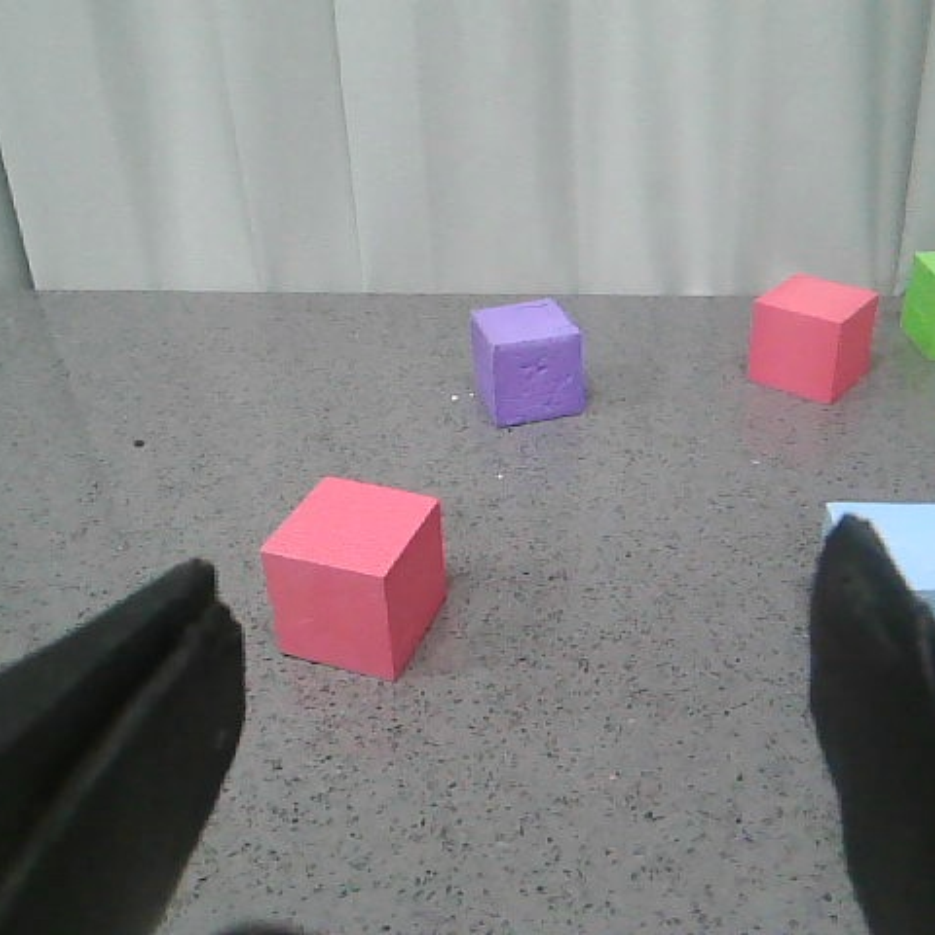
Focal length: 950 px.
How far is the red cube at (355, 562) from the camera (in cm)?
42.4
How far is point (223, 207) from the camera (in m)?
0.79
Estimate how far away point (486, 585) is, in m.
0.48
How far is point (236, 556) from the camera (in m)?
0.51
